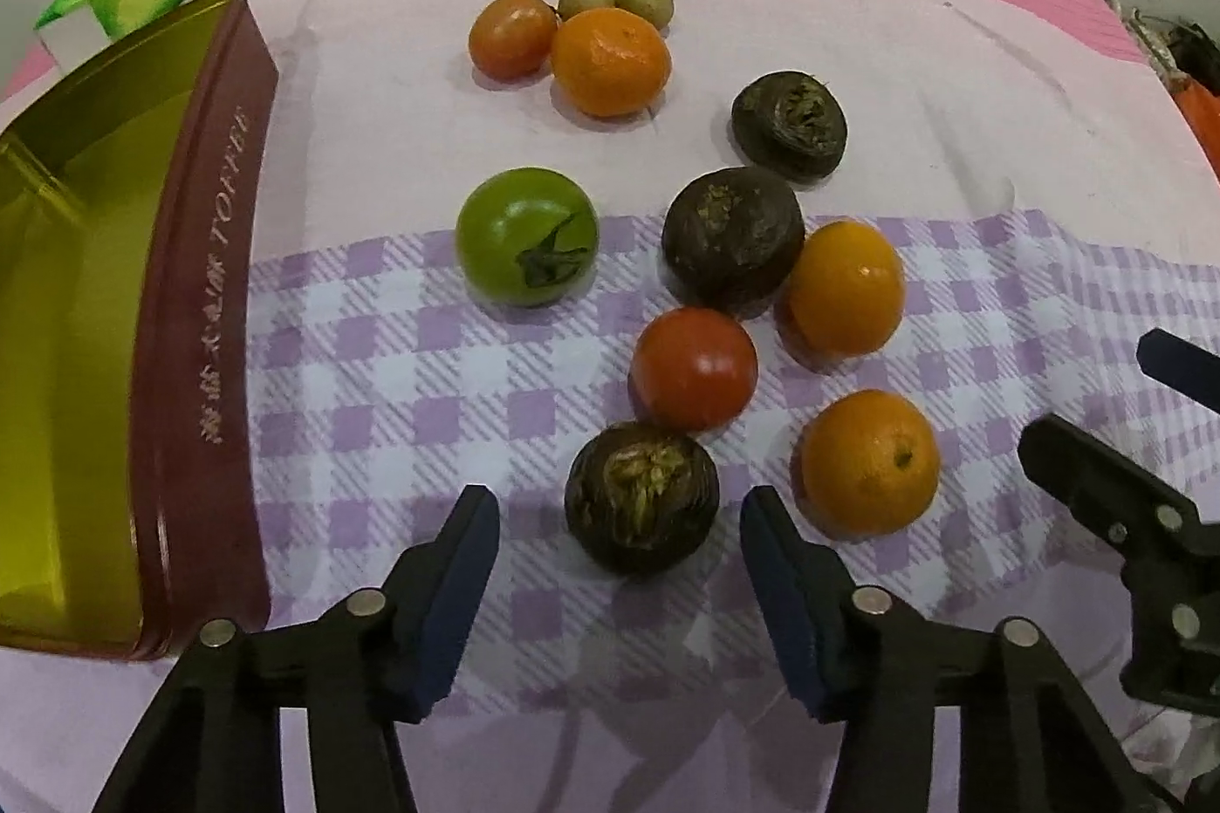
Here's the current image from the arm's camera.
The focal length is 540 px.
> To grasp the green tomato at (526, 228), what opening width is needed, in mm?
36 millimeters
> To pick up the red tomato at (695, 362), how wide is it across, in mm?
31 millimeters
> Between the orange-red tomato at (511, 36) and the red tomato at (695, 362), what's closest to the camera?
the red tomato
